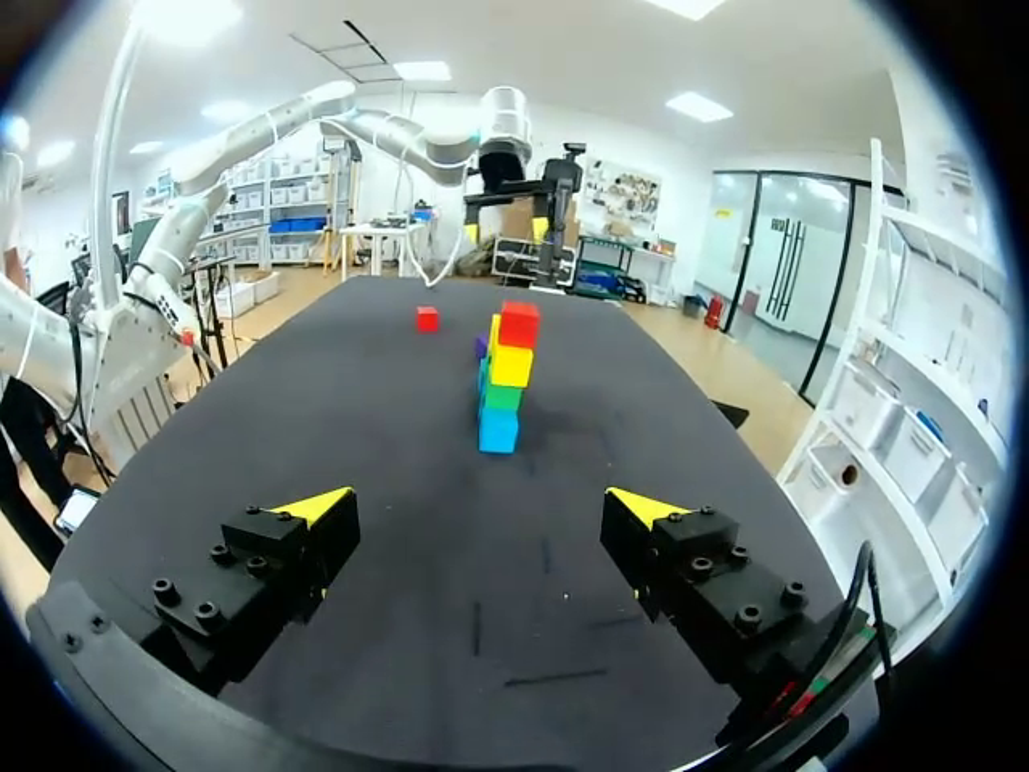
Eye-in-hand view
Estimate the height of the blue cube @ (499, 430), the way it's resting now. 3.3 cm
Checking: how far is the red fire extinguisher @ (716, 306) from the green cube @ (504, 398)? 476.3 cm
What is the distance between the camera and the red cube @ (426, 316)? 50.8 cm
